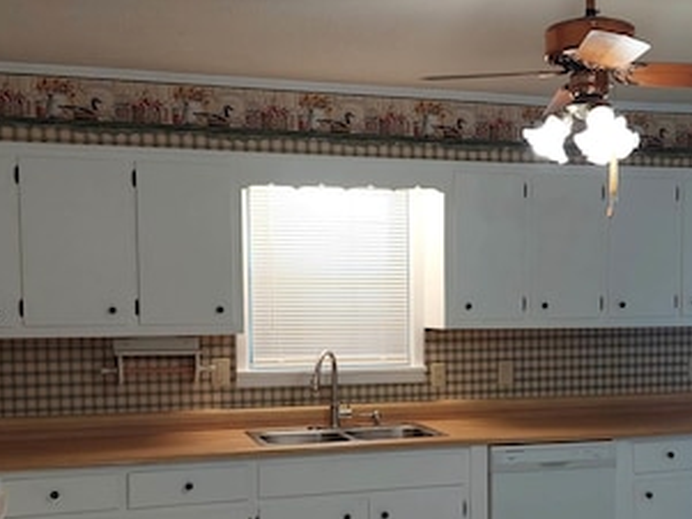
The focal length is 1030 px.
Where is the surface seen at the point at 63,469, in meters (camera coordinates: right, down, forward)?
(-1.06, 0.80, 3.94)

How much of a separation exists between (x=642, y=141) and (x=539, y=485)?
192cm

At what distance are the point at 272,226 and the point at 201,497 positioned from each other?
1.36 meters

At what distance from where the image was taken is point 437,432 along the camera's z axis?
15.0 feet

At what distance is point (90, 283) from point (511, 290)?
6.14ft

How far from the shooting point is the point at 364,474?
425cm

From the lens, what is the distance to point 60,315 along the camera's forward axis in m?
4.34

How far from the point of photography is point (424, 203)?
5.00 meters

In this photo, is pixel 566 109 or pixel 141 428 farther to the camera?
pixel 141 428

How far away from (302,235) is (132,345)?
93 centimetres

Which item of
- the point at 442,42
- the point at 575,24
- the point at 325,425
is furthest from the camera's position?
the point at 325,425

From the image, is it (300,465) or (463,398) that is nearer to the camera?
(300,465)

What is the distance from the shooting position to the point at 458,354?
16.4ft

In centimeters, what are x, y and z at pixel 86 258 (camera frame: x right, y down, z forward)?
(-105, 0, 437)

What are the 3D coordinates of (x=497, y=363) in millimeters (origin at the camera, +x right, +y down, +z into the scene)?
(751, 517, 5045)

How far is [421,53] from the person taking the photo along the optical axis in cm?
413

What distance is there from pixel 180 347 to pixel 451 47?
1.77 m

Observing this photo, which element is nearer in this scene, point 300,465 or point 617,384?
point 300,465

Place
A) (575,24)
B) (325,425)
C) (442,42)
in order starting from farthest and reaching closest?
(325,425) → (442,42) → (575,24)

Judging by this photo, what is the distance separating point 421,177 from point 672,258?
1337 mm

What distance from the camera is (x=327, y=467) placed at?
13.8 ft

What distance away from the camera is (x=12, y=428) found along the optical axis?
4.48m

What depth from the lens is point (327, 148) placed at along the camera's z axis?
15.8 ft
